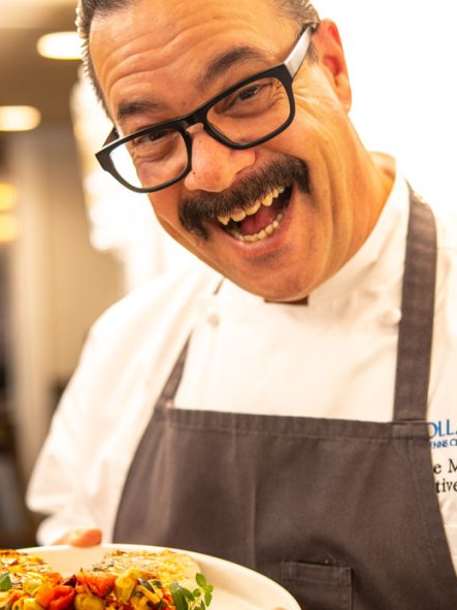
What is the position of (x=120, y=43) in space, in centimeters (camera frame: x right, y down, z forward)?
(-10, -23, 76)

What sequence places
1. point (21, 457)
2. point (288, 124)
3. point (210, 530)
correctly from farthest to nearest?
1. point (21, 457)
2. point (210, 530)
3. point (288, 124)

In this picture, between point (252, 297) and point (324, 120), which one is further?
point (252, 297)

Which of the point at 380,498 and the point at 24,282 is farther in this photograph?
the point at 24,282

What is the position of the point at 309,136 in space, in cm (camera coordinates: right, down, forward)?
(8, -16, 78)

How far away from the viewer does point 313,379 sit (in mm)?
872

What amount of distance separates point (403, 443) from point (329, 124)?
1.03 ft

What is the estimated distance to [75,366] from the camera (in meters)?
1.06

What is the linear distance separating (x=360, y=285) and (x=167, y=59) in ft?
1.02

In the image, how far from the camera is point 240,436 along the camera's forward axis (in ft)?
2.87

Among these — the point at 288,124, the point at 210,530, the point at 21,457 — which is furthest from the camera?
the point at 21,457

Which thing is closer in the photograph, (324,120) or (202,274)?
(324,120)

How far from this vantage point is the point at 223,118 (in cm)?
75

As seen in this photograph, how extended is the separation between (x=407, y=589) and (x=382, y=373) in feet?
0.69

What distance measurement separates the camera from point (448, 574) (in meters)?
0.77

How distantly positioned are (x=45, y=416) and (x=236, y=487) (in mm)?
328

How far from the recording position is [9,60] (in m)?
0.96

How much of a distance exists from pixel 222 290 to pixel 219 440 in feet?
0.64

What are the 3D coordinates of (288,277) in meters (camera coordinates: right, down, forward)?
(0.06, -0.03, 0.82)

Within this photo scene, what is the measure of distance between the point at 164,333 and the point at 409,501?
0.37 meters

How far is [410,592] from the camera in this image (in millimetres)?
786

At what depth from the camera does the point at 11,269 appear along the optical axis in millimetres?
1006

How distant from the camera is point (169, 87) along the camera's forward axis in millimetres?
740
